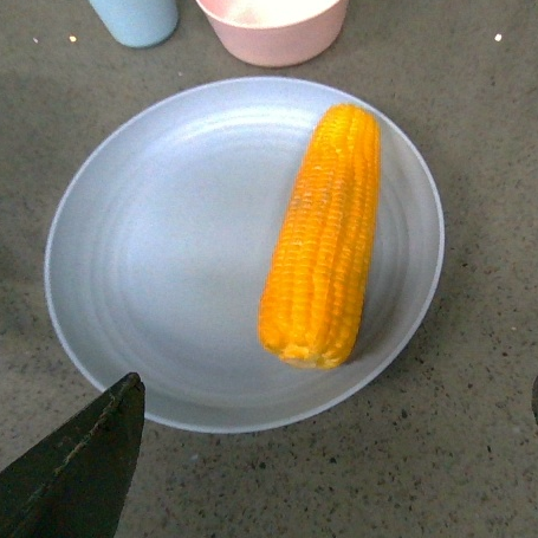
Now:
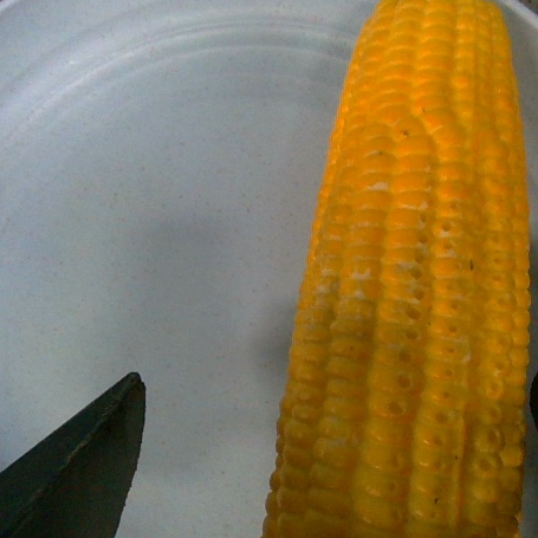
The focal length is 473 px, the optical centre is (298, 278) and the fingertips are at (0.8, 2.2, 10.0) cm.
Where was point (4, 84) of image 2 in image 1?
[155, 134]
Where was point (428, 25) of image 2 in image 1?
[341, 118]
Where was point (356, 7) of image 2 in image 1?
[319, 113]
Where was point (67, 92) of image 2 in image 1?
[182, 141]
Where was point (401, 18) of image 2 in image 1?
[332, 115]
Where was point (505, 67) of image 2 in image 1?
[371, 135]
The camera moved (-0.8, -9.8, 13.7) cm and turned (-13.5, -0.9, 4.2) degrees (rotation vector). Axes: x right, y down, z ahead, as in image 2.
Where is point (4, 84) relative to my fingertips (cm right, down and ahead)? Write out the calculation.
In image 1: (155, 134)
Lens distortion: small
Corrected for the turn = (155, 134) rotated by (13.5, 0.9, -4.2) degrees = (133, 14)
Disparity in x = 133 - 4 = 129 px
Pixels from centre = 133 - 298 = -165 px
Depth = (focal length * move right - pixels from centre * move ahead) / disparity = (473 * (-0.8) - (-165) * 13.7) / 129 = (-378.4 - (-2260.5)) / 129 = 1882.1 / 129 = 14.6 cm
Right of the camera ≈ -9.2 cm
Down from the camera ≈ -6.1 cm
From the fingertips = (right, down, depth) - fingertips = (-9.2, -6.1, 14.6) - (0.8, 2.2, 10.0) = (-10.0, -8.3, 4.6) cm
Is that point where the fingertips would close? no
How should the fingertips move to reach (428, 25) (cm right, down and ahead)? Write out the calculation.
In image 1: (341, 118)
Lens distortion: small
Corrected for the turn = (341, 118) rotated by (13.5, 0.9, -4.2) degrees = (336, -24)
Disparity in x = 336 - 428 = -92 px
Pixels from centre = 336 - 298 = 38 px
Depth = (focal length * move right - pixels from centre * move ahead) / disparity = (473 * (-0.8) - 38 * 13.7) / (-92) = (-378.4 - 520.6) / (-92) = -899 / (-92) = 9.8 cm
Right of the camera = (x - centre x) * depth / focal length = (428 - 298) * 9.8 / 473 = 2.7 cm
Down from the camera = (y - centre y) * depth / focal length = (25 - 278) * 9.8 / 473 = -5.2 cm
From the fingertips = (right, down, depth) - fingertips = (2.7, -5.2, 9.8) - (0.8, 2.2, 10.0) = (1.9, -7.4, -0.2) cm
Is that point where the fingertips would close? no
